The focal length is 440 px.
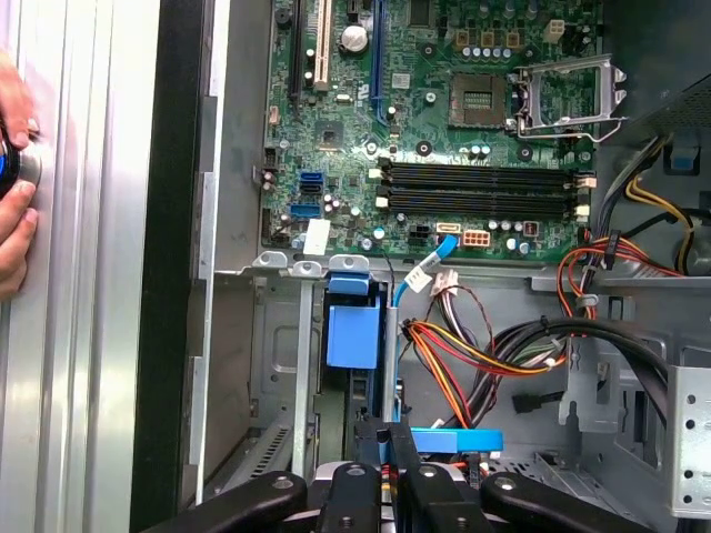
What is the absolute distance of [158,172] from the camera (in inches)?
6.92

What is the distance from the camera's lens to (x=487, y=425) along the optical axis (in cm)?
33.4

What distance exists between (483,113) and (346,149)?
0.345ft

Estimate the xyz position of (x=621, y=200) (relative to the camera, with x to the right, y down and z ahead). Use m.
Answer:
(0.201, -0.054, 0.328)

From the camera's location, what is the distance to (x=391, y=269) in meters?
0.330

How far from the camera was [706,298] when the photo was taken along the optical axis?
0.671 ft

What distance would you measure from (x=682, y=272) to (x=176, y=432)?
33.0cm

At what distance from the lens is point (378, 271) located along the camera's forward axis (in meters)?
0.336

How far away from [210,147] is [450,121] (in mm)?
203

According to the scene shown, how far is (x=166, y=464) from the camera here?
17.3 cm

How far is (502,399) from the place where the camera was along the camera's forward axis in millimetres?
335

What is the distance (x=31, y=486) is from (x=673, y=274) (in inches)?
19.75

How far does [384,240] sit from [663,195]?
21.4 centimetres

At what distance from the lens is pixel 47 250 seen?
358 mm

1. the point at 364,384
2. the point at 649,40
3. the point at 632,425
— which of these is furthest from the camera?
the point at 632,425

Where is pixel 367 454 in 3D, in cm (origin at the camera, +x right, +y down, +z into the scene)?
(0.4, 5.5, 13.2)

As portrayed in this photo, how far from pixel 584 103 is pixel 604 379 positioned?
197 mm

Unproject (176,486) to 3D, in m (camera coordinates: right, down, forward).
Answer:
(-0.072, 0.086, 0.174)

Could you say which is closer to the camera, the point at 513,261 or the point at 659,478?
the point at 659,478

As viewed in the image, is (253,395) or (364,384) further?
(253,395)

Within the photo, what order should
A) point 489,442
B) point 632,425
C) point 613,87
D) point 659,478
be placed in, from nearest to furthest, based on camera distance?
point 489,442 < point 659,478 < point 613,87 < point 632,425

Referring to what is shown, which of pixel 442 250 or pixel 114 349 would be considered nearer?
pixel 442 250

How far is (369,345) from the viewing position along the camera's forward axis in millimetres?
187
